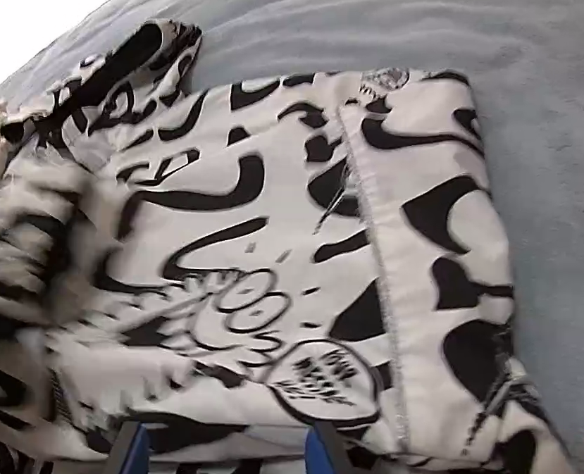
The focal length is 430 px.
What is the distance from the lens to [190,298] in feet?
0.727

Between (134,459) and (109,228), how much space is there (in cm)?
20.4

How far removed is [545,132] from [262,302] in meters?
0.182

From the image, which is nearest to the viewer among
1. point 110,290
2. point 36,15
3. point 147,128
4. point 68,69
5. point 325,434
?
point 325,434

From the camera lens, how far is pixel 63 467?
18.8cm

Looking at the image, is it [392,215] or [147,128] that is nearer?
[392,215]

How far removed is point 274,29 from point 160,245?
0.278m

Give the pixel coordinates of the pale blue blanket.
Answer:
(578, 118)

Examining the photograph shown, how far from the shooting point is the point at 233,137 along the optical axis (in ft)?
1.035

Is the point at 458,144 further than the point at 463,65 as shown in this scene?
No

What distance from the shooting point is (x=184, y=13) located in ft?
1.868

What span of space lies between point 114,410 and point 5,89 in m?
1.157

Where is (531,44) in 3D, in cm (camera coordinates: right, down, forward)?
(17.6, -14.7, 25.7)

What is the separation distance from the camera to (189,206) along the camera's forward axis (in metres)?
0.273

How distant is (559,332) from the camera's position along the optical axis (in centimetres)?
14.4

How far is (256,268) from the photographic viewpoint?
0.218 meters

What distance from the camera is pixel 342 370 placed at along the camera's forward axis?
158 millimetres

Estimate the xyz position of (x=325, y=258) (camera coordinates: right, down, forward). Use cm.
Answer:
(1.6, 1.0, 20.3)
